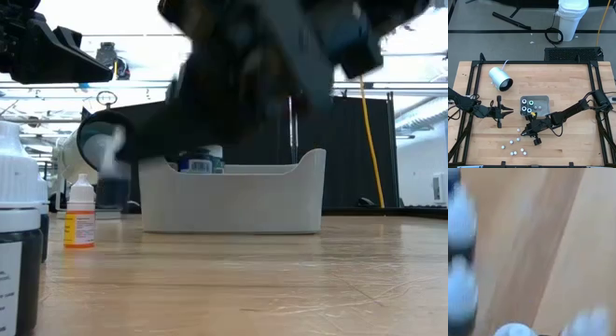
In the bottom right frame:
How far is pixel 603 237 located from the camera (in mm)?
232

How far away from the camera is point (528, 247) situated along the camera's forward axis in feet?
0.704

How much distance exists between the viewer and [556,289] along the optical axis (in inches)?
7.76

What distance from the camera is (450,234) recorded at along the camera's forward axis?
6.64 inches

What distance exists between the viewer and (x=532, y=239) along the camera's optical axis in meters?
0.219

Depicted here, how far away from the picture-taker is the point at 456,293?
0.139 metres

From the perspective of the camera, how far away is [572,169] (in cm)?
27.6

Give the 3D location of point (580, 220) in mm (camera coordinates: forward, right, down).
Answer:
(239, 31, -20)

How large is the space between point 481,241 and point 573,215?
0.226ft

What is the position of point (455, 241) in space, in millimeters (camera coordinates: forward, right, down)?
(170, -39, -5)

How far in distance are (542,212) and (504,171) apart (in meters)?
0.048

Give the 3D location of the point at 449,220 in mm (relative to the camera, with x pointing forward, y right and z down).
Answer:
(167, -41, -15)

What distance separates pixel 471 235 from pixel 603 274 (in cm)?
8.5

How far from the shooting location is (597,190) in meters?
0.264

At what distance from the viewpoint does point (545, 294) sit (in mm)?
193

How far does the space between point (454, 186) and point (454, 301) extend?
0.103 meters

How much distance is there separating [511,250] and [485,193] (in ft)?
0.175

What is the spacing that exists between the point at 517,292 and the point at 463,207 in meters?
0.056
